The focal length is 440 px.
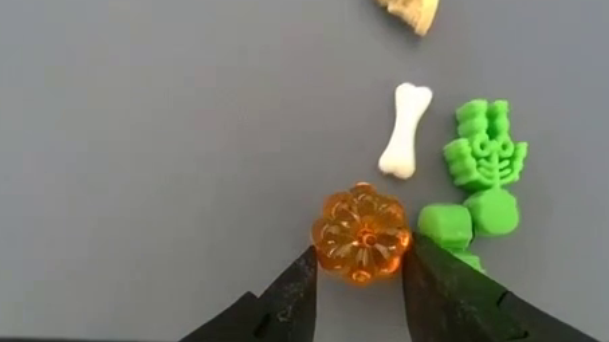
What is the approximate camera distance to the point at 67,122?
0.11 m

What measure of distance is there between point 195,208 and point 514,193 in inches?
3.36

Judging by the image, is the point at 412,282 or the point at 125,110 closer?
the point at 412,282

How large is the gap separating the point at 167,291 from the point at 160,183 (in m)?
0.03

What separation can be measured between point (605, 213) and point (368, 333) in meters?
0.07

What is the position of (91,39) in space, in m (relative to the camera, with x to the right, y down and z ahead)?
(-0.056, -0.035, 0.115)

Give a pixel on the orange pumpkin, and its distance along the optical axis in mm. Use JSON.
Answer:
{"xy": [362, 232], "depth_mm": 99}

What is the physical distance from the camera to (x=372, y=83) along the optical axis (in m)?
0.12

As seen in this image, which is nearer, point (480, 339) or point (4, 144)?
point (480, 339)

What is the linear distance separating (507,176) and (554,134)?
0.98 inches

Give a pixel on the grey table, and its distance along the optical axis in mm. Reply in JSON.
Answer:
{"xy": [74, 138], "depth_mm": 111}

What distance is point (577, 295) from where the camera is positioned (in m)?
0.12

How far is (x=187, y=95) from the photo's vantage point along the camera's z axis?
0.376 ft

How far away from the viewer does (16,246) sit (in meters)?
0.11

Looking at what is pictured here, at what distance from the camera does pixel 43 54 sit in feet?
0.37

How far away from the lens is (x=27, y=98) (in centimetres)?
11.2

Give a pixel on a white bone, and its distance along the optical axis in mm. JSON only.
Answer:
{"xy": [407, 129], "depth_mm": 112}

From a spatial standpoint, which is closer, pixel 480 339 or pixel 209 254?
pixel 480 339

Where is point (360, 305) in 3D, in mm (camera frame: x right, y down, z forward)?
(14, 34, 111)

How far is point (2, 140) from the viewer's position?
11.0 centimetres
